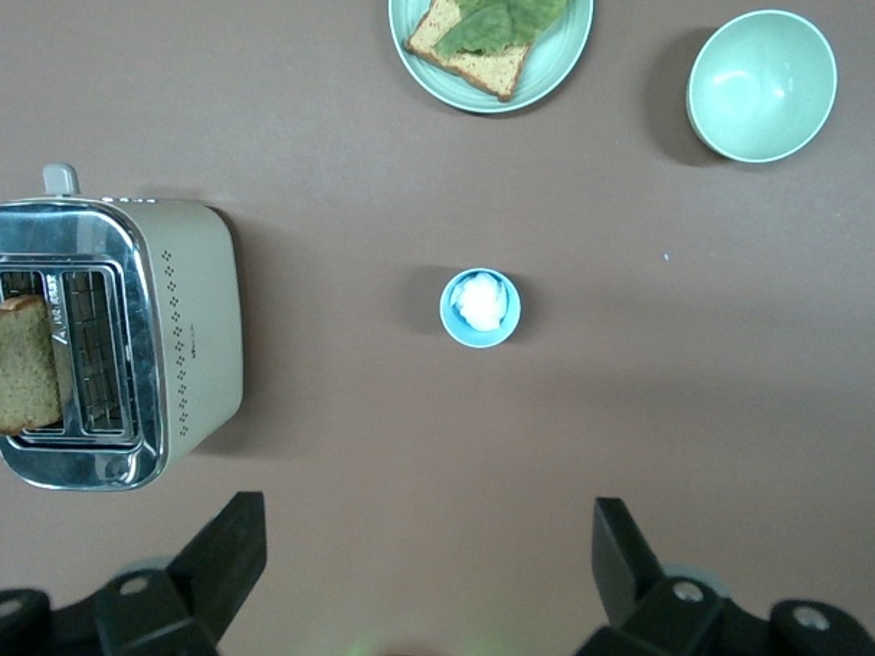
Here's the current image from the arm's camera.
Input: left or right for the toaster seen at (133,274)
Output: Should be left.
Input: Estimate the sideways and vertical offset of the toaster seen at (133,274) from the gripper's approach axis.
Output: Shift 25.7 centimetres to the left and 7.2 centimetres up.
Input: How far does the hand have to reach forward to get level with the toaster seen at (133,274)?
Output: 28.7 centimetres or so.
